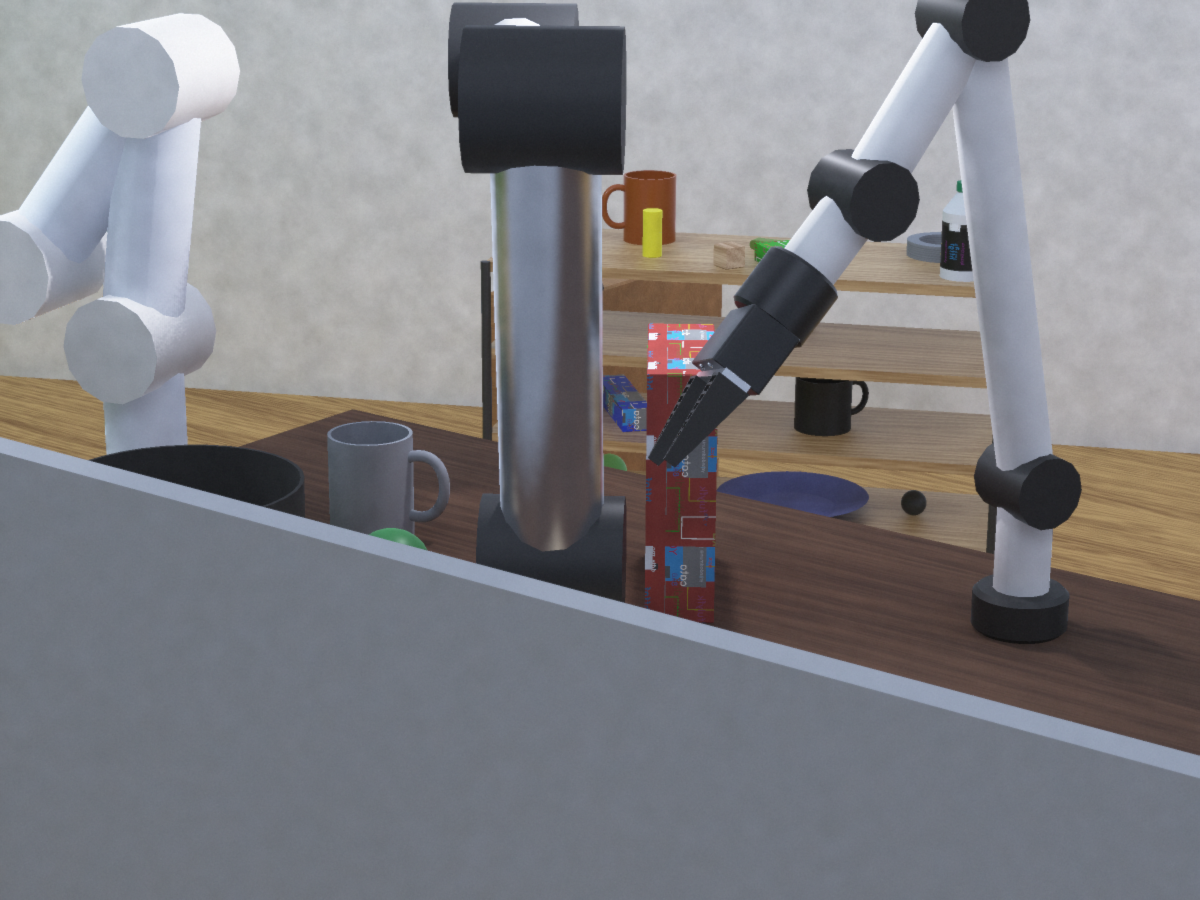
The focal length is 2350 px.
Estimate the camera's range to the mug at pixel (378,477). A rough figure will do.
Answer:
204 centimetres
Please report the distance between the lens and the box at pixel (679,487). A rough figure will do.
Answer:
186 centimetres
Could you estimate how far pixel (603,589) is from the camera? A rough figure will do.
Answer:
170 centimetres
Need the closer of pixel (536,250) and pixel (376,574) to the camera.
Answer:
pixel (376,574)
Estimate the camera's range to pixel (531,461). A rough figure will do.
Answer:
167 centimetres
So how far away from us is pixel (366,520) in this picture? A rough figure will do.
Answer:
205 centimetres
